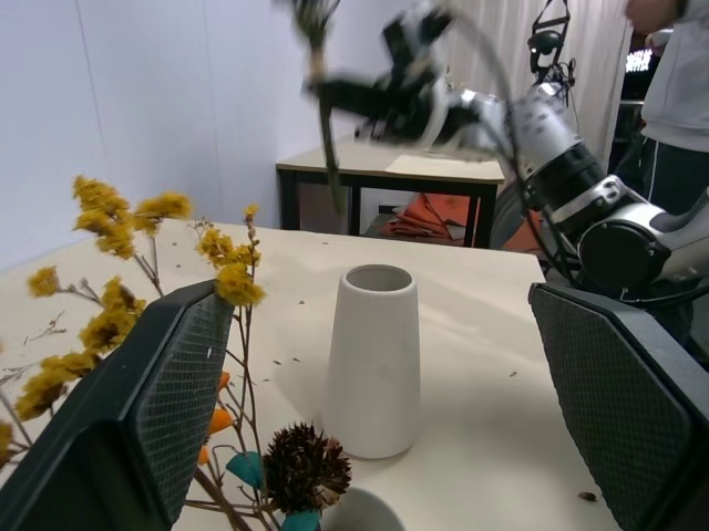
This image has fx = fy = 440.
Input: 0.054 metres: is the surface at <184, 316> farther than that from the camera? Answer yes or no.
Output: yes
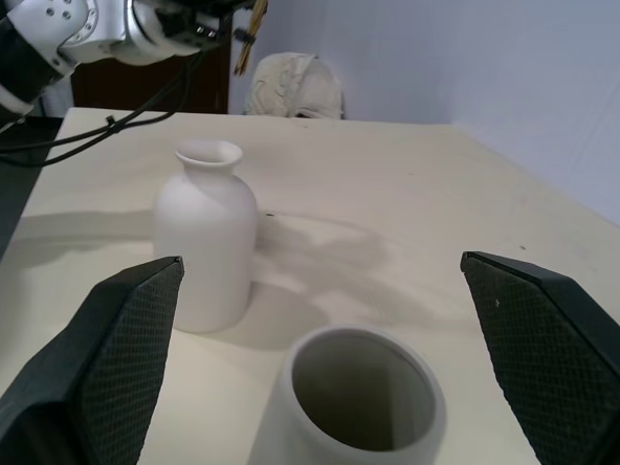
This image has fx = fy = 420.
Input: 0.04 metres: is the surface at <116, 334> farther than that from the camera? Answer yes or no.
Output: yes
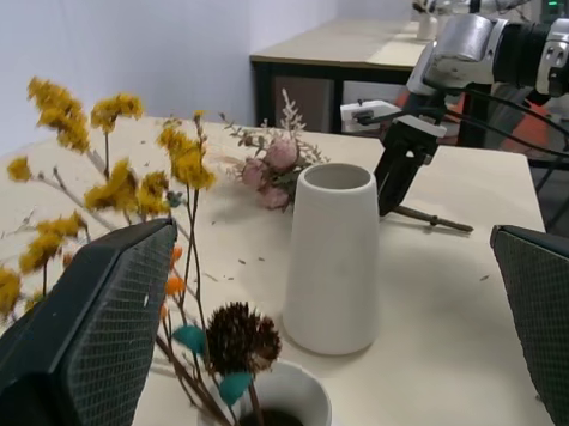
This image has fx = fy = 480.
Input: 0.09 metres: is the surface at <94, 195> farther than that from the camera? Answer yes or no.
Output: yes
